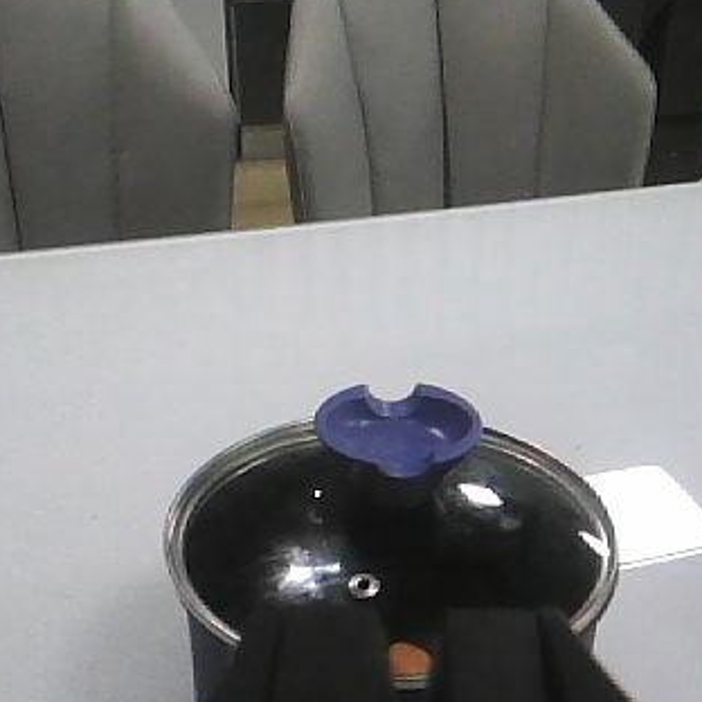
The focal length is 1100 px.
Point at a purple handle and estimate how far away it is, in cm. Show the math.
Pixel: (415, 435)
Opposite edges: (318, 432), (480, 432)
Size in pixels = 480 - 318 = 162 px
Physical size ~ 5.9 cm
Depth = focal length * physical size / size in pixels = 1100 * 5.9 / 162 = 40.1 cm
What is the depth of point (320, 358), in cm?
73.5
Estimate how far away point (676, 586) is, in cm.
53.8
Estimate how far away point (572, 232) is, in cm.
94.3
